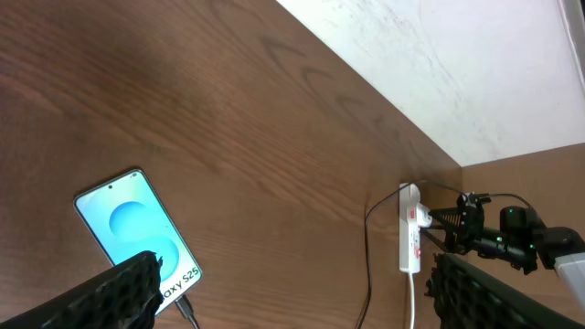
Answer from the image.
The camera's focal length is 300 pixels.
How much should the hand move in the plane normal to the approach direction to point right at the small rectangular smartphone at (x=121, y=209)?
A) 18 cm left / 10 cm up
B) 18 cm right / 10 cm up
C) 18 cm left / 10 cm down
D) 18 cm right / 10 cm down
C) 18 cm left / 10 cm down
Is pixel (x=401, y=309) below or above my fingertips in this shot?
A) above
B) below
B) below
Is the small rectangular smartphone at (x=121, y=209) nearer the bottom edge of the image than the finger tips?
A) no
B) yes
A) no
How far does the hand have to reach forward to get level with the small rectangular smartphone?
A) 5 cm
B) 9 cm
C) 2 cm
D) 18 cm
D) 18 cm
